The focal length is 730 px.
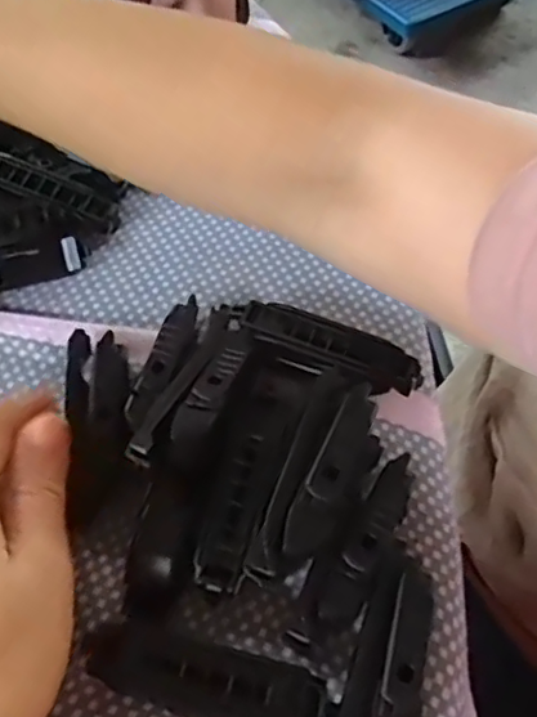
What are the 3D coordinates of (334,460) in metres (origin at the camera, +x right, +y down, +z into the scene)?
(0.022, 0.034, 0.251)

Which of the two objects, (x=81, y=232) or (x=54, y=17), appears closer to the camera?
(x=54, y=17)

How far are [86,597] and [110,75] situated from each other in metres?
0.190

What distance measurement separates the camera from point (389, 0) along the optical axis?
1.636 m

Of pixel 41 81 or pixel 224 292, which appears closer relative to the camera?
pixel 41 81

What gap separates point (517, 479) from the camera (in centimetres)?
40.6

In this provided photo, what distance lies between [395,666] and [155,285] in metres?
0.189

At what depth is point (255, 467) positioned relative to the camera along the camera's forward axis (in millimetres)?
272

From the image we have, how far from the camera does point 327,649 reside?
259 mm

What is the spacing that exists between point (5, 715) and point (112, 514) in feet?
0.312

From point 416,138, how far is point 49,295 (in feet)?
0.595

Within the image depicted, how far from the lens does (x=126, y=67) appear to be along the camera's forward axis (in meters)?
0.261

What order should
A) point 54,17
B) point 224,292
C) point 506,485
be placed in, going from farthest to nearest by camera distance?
point 506,485
point 224,292
point 54,17

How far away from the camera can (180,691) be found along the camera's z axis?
0.754ft

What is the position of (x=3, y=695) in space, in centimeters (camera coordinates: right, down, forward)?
(-6.7, 8.5, 19.2)

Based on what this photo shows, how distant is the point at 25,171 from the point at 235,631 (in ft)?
0.750

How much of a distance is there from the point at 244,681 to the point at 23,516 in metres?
0.086

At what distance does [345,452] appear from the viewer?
25.4cm

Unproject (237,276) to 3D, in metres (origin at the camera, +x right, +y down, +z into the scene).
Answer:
(-0.014, -0.040, 0.341)

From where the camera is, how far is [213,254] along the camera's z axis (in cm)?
34.7

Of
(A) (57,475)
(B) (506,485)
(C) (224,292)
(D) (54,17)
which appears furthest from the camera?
(B) (506,485)

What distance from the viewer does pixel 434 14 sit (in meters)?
1.659

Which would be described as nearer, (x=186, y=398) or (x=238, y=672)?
(x=238, y=672)
